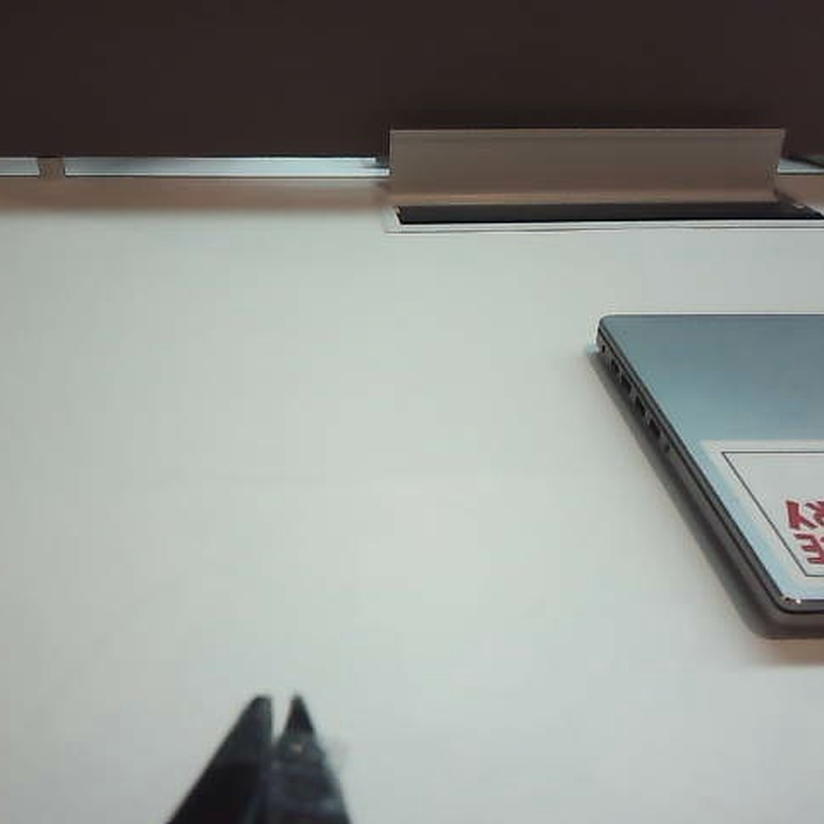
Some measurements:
Prompt: Which direction, right or left, in the camera's frame, would you tell someone to slide the gripper so it sits level with the white-and-red sticker near (814,498) side to side?
Response: right

Prompt: After a horizontal flip of this photo, the laptop near (761,407) would be on which side of the gripper: left or right?
Response: left

Prompt: To slide the white-and-red sticker near (814,498) toward the centre of the photo, which side of it should I push, left or right?
Response: right

